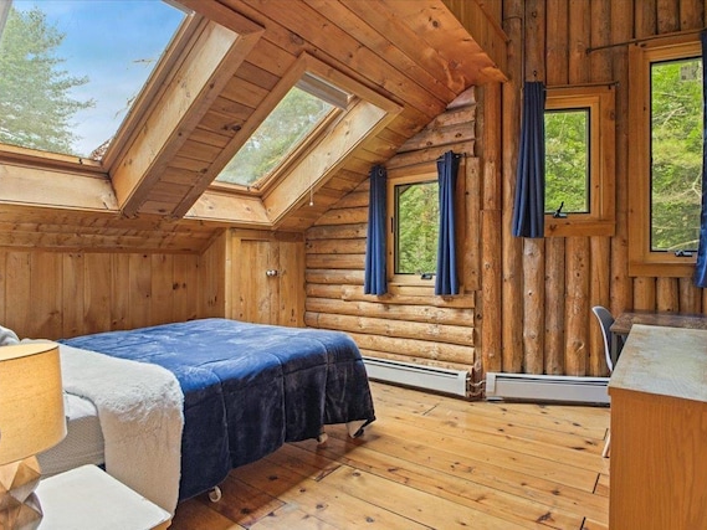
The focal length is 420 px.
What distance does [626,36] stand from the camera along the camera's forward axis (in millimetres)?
3283

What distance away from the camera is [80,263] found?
3.32 meters

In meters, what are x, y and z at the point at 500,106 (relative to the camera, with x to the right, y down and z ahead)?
(1.29, -1.40, 3.64)

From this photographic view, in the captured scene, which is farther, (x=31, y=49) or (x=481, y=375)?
(x=481, y=375)

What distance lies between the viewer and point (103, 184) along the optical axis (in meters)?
3.11

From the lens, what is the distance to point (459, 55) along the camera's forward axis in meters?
3.13

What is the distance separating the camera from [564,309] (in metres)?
3.51

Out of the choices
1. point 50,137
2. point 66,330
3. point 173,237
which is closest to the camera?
point 50,137

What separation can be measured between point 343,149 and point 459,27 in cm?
141

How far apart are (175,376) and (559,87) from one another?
3555 mm

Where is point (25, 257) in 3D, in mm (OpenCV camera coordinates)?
(-2304, -53, 3021)

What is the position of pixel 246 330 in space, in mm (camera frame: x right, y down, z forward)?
(-777, 480, 3086)

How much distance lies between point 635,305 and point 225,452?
125 inches

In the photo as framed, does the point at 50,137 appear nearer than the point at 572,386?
Yes

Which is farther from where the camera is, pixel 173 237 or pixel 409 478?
pixel 173 237

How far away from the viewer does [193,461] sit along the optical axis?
76.5 inches

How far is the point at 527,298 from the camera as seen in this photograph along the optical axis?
361cm

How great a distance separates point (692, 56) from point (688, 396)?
3.40 meters

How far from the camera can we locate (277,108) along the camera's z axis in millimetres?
3374

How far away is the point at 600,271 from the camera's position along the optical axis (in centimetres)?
338

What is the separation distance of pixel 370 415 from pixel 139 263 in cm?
239

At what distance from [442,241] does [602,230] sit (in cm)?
128

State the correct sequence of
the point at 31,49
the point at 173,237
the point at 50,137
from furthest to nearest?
1. the point at 173,237
2. the point at 50,137
3. the point at 31,49
